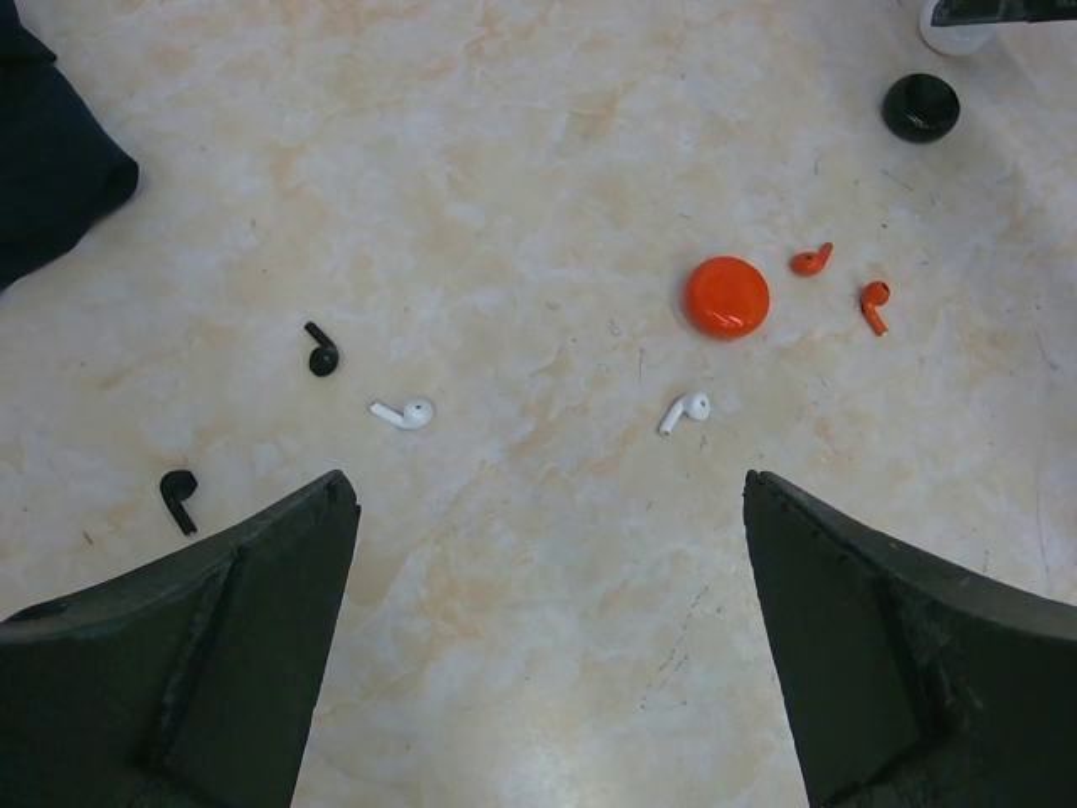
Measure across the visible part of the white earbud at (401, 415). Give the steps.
Actual span ≈ 2.8 cm
Edges: (381, 417), (433, 412)
Span in pixels = √((433 - 381)² + (417 - 412)²) = 52 px
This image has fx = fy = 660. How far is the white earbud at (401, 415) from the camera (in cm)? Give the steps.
Depth = focal length × actual span / span in pixels = 660 × 2.8 / 52 = 35.5 cm
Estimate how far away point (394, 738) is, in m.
0.304
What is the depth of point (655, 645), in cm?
32.8
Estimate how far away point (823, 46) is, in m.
0.462
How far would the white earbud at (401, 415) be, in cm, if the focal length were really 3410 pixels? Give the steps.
Depth = focal length × actual span / span in pixels = 3410 × 2.8 / 52 = 183.6 cm
